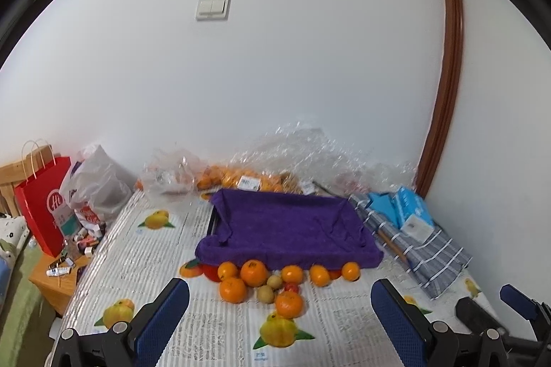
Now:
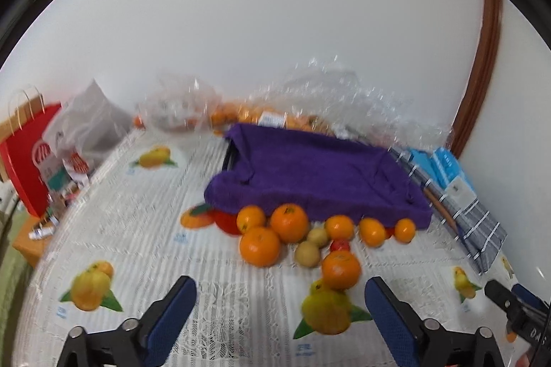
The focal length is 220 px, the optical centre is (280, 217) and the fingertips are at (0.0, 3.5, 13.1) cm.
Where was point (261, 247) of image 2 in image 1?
[232, 290]
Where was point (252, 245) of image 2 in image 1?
[226, 289]
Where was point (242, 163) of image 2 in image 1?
[223, 226]
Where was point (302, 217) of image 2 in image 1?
[261, 268]
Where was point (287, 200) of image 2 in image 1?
[252, 256]
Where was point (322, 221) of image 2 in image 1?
[280, 270]
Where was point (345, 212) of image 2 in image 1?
[298, 261]
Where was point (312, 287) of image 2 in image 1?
[269, 316]
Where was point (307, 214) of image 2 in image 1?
[267, 266]
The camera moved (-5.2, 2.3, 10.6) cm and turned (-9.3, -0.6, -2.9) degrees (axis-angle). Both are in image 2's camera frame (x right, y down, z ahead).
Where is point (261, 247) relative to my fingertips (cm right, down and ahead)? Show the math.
Same point in image 1: (232, 290)
Lens distortion: too large to triangulate
Depth by eye: about 20.8 cm
Right of the camera = (x - centre x) * depth / focal length = (261 - 280) * 20.8 / 220 = -1.8 cm
Down from the camera = (y - centre y) * depth / focal length = (247 - 217) * 20.8 / 220 = 2.8 cm
From the fingertips = (right, down, depth) - fingertips = (-1.8, 2.8, 20.8) - (0.0, 3.5, 13.1) = (-1.8, -0.7, 7.7) cm
If I closed now, would that point be between the fingertips? no
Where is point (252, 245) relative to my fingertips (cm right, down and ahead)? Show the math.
Same point in image 1: (226, 289)
Lens distortion: too large to triangulate
Depth by eye: about 20.8 cm
Right of the camera = (x - centre x) * depth / focal length = (252 - 280) * 20.8 / 220 = -2.6 cm
Down from the camera = (y - centre y) * depth / focal length = (245 - 217) * 20.8 / 220 = 2.6 cm
From the fingertips = (right, down, depth) - fingertips = (-2.6, 2.6, 20.8) - (0.0, 3.5, 13.1) = (-2.6, -0.9, 7.7) cm
If I closed now, would that point be between the fingertips? no
